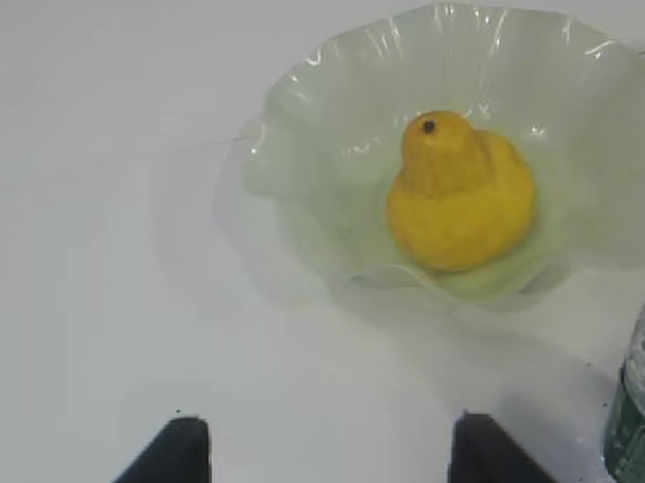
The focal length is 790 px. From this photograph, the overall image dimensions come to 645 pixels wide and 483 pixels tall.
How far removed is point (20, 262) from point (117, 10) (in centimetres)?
25.4

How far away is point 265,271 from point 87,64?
251 mm

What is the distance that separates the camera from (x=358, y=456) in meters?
0.354

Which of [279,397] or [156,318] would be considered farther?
[156,318]

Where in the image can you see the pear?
[458, 194]

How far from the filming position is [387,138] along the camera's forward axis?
0.478 meters

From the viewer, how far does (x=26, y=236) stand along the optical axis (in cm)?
47.1

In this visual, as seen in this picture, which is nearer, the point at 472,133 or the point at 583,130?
the point at 472,133

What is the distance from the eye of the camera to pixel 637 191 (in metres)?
0.393

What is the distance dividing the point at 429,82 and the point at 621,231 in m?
0.158

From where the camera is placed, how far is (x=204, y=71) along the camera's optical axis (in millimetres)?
559

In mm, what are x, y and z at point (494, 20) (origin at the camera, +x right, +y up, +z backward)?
(101, 130, -471)

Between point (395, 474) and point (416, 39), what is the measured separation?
258 millimetres

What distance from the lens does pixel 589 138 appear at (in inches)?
17.40

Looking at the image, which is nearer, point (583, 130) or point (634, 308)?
point (634, 308)

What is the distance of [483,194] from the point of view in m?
0.374

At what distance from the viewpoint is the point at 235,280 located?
0.430 meters

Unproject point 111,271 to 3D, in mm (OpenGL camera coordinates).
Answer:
(-119, -17, -445)
